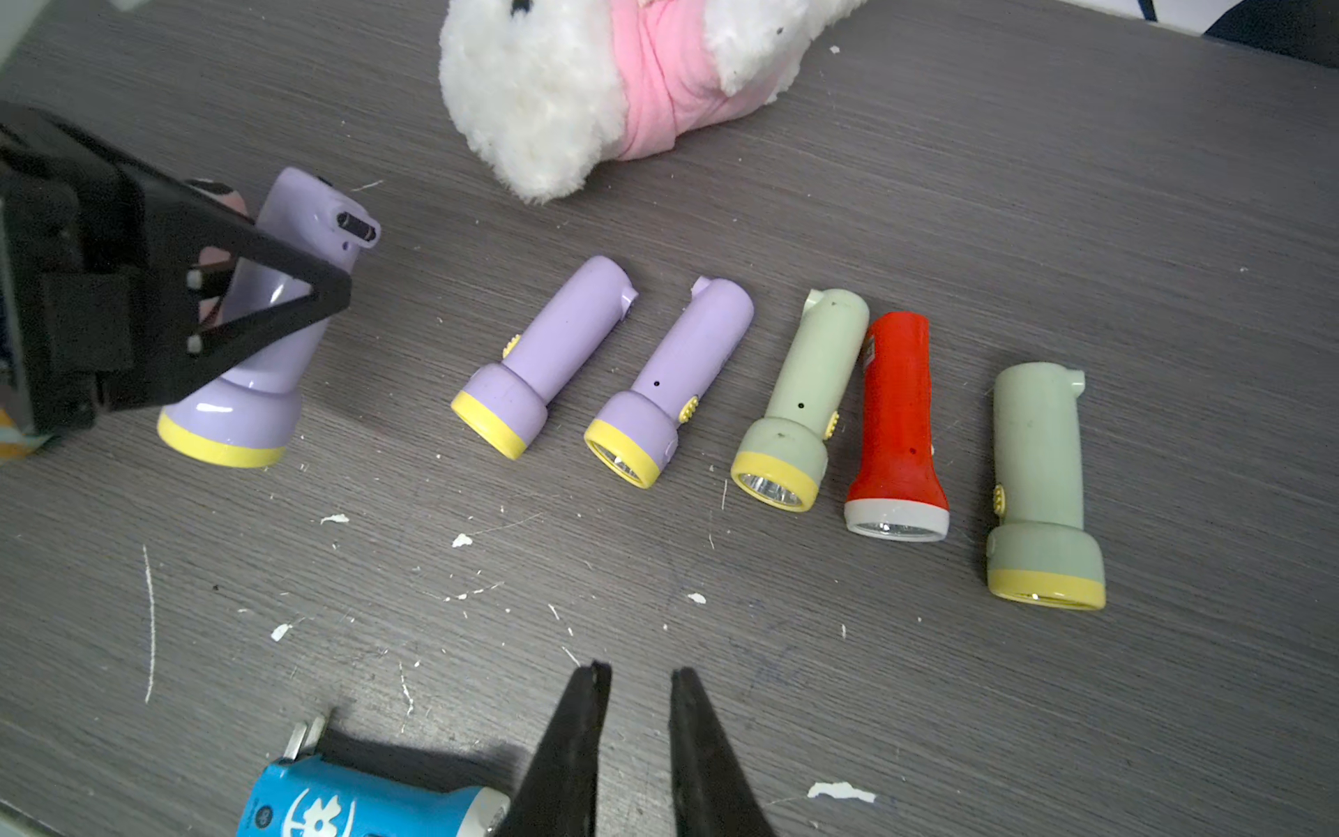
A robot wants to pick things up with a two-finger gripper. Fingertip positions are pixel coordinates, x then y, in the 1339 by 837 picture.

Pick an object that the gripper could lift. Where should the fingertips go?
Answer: [[515, 324], [602, 403]]

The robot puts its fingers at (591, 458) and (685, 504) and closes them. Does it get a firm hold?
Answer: No

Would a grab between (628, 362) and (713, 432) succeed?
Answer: Yes

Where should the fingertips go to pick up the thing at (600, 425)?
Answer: [[638, 359], [717, 414]]

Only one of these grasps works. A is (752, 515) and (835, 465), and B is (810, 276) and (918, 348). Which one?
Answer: A

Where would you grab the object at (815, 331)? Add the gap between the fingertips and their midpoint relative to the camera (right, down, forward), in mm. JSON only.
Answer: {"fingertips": [[753, 381], [845, 421]], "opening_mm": 56, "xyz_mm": [90, -12, 273]}

